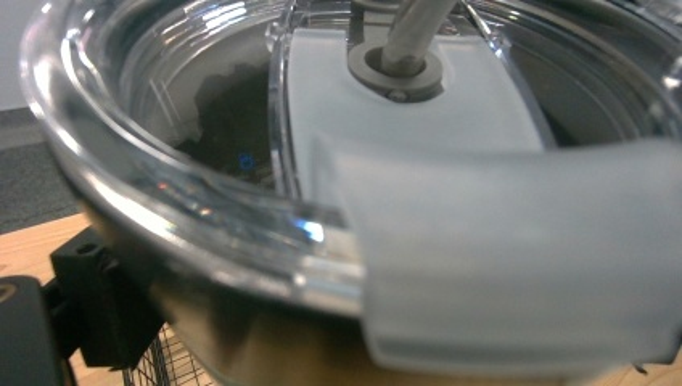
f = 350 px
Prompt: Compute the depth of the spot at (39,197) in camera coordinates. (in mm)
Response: 1161

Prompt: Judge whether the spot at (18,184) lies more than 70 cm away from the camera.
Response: yes

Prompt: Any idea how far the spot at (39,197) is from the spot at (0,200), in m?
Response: 0.106

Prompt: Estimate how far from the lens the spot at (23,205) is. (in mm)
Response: 1133

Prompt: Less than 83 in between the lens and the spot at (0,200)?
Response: yes

